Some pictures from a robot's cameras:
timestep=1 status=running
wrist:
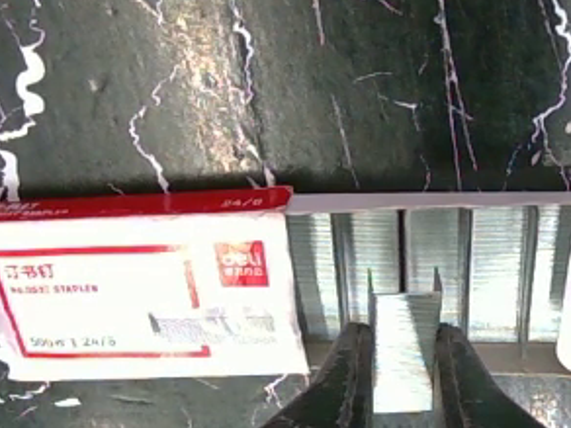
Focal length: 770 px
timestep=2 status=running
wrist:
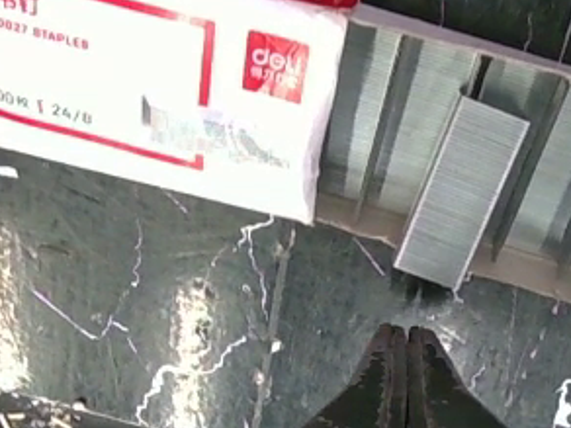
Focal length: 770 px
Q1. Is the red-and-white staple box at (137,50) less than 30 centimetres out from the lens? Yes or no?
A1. yes

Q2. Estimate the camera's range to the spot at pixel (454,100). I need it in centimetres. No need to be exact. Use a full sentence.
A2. The spot at pixel (454,100) has a depth from the camera of 12 centimetres.

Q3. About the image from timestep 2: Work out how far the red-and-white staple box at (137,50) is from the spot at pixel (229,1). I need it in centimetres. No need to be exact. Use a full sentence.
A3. Taking depth into account, the red-and-white staple box at (137,50) and the spot at pixel (229,1) are 2 centimetres apart.

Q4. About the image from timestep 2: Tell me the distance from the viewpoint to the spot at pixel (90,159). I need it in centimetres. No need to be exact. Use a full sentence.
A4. The camera is separated from the spot at pixel (90,159) by 14 centimetres.

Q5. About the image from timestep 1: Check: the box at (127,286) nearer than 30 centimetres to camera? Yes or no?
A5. yes

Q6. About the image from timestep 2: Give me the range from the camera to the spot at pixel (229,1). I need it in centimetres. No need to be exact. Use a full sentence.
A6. Looking through the camera, the spot at pixel (229,1) is about 12 centimetres away.

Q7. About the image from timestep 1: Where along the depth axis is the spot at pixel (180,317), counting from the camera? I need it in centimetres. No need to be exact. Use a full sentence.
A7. The distance from the camera to the spot at pixel (180,317) is 16 centimetres.

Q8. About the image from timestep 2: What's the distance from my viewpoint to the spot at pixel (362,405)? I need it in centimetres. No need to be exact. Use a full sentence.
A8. In camera coordinates, the spot at pixel (362,405) has a depth of 10 centimetres.

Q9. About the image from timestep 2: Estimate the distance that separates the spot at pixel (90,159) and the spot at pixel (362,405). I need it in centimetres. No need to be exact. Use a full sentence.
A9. The estimated distance from the spot at pixel (362,405) to the spot at pixel (90,159) is 7 centimetres.

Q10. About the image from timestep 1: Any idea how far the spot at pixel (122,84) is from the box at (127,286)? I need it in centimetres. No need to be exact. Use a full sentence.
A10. The 3D distance between the spot at pixel (122,84) and the box at (127,286) comes to 4 centimetres.

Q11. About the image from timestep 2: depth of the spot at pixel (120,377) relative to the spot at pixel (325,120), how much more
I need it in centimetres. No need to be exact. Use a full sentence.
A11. The distance from the camera to the spot at pixel (120,377) exceeds that to the spot at pixel (325,120) by 6 centimetres.

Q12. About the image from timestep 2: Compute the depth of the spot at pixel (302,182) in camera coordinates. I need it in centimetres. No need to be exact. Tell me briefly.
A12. The spot at pixel (302,182) sits 13 centimetres from the camera.

